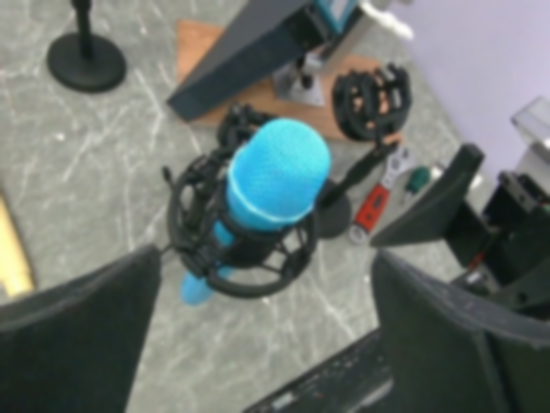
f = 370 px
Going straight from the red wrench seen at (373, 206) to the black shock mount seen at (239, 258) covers 0.462 metres.
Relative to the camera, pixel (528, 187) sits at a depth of 0.274 metres.
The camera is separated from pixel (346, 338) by 0.545 metres.
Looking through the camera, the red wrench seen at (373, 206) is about 0.644 metres away.
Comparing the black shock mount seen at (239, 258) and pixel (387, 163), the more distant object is pixel (387, 163).
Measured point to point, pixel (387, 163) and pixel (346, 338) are 0.338 metres apart.
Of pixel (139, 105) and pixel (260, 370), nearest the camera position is pixel (260, 370).
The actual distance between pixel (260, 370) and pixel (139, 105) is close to 0.431 metres.
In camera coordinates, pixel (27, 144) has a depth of 0.500 metres.
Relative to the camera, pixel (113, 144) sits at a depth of 0.541 metres.
